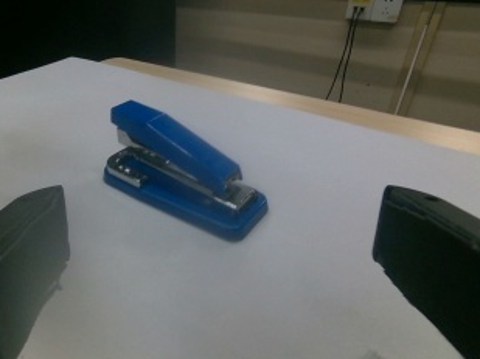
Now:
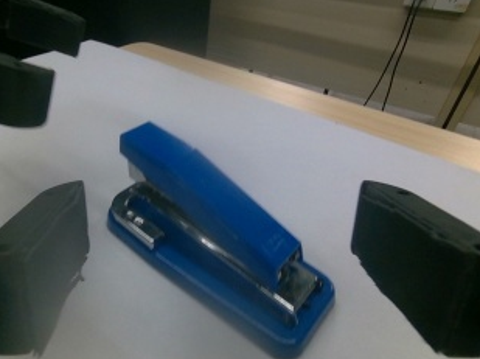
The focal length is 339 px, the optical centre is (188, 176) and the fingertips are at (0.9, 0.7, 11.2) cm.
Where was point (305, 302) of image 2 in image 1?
[245, 205]
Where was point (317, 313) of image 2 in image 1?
[254, 212]
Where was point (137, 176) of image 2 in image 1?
[124, 138]
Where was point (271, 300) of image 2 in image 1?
[222, 205]
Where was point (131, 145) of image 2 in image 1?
[119, 114]
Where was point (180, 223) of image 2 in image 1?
[161, 168]
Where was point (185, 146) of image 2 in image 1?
[158, 112]
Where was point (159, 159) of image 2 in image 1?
[139, 120]
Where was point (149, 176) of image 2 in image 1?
[132, 135]
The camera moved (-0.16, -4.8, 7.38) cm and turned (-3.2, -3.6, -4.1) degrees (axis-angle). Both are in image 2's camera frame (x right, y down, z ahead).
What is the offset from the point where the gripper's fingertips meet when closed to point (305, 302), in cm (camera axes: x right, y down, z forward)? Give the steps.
Match in image 1: (245, 205)
Lens distortion: small
With the camera's turn undone = (245, 205) rotated by (3.2, 3.6, 4.1) degrees = (265, 191)
Shift in y = 191 - 302 = -111 px
Pixels from centre = 191 - 176 = 15 px
Depth = (focal length * move down - pixels from centre * move ahead) / shift = (339 * (-4.8) - 15 * 7.38) / (-111) = (-1627.2 - 110.7) / (-111) = -1737.9 / (-111) = 15.7 cm
Right of the camera = (x - centre x) * depth / focal length = (305 - 188) * 15.7 / 339 = 5.4 cm
Down from the camera = (y - centre y) * depth / focal length = (302 - 176) * 15.7 / 339 = 5.8 cm
Offset = (right, down, depth) - fingertips = (5.4, 5.8, 15.7) - (0.9, 0.7, 11.2) = (4.5, 5.1, 4.5) cm
Between the fingers? no
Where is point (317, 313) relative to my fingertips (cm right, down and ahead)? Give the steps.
Match in image 1: (254, 212)
Lens distortion: small
With the camera's turn undone = (254, 212) rotated by (3.2, 3.6, 4.1) degrees = (274, 199)
Shift in y = 199 - 313 = -114 px
Pixels from centre = 199 - 176 = 23 px
Depth = (focal length * move down - pixels from centre * move ahead) / shift = (339 * (-4.8) - 23 * 7.38) / (-114) = (-1627.2 - 169.74) / (-114) = -1796.94 / (-114) = 15.8 cm
Right of the camera = (x - centre x) * depth / focal length = (317 - 188) * 15.8 / 339 = 6.0 cm
Down from the camera = (y - centre y) * depth / focal length = (313 - 176) * 15.8 / 339 = 6.4 cm
Offset = (right, down, depth) - fingertips = (6.0, 6.4, 15.8) - (0.9, 0.7, 11.2) = (5.1, 5.7, 4.6) cm
Between the fingers? no
